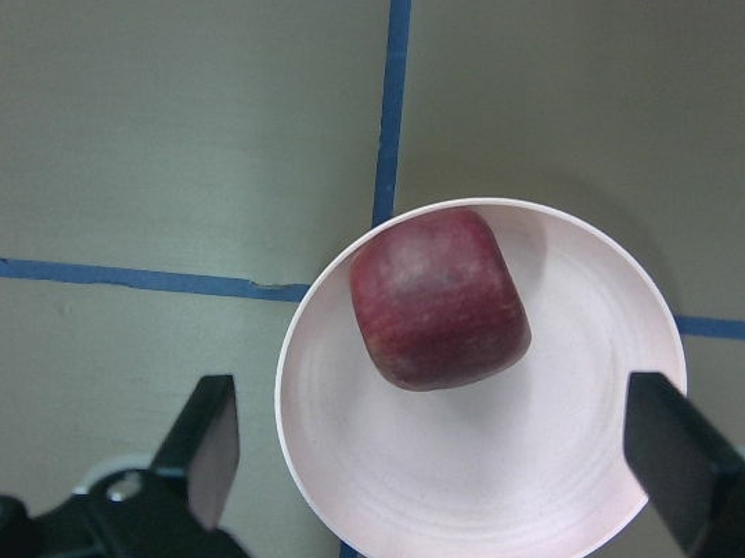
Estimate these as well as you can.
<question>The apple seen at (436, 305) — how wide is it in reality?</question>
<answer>6.3 centimeters</answer>
